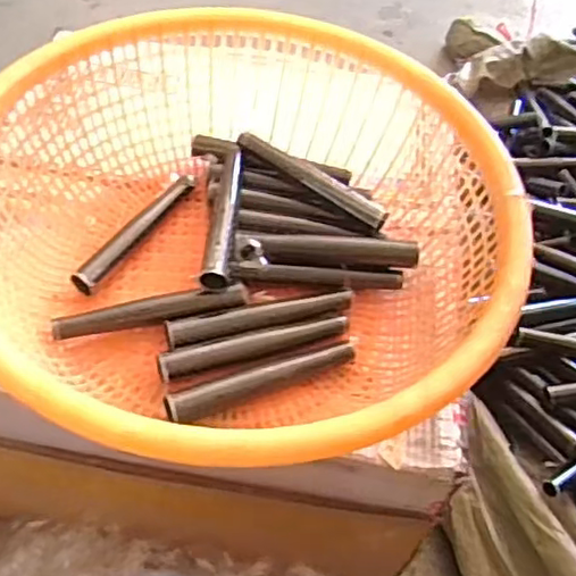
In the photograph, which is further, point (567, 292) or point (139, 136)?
point (567, 292)

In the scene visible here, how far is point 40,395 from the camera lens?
37.4 cm

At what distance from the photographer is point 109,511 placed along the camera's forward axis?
0.682 meters

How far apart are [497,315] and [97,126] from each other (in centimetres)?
37.7

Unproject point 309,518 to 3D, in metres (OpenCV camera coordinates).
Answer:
(0.020, 0.222, 0.709)

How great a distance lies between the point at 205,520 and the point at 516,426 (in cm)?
37.7

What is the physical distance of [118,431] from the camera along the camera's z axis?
378 mm

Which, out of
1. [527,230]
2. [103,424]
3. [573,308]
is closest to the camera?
[103,424]

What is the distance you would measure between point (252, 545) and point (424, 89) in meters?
0.443

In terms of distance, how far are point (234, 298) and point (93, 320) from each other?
0.360ft

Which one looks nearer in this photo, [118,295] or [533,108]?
[118,295]

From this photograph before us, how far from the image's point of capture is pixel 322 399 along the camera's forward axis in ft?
1.777

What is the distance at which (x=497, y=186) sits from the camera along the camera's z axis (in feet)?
1.701

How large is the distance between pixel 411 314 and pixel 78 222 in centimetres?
29.2

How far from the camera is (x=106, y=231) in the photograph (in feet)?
2.003

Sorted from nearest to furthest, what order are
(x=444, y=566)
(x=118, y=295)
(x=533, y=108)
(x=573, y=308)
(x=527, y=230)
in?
(x=527, y=230), (x=118, y=295), (x=444, y=566), (x=573, y=308), (x=533, y=108)

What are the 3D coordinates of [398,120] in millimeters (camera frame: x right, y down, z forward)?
(94, -143, 609)

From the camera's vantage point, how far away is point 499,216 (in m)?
0.507

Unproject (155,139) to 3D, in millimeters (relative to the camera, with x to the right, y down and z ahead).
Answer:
(-125, -140, 656)

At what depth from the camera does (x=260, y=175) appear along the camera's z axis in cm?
63.7

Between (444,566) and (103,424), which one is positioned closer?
(103,424)

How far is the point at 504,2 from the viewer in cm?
138.3

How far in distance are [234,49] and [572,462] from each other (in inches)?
22.05
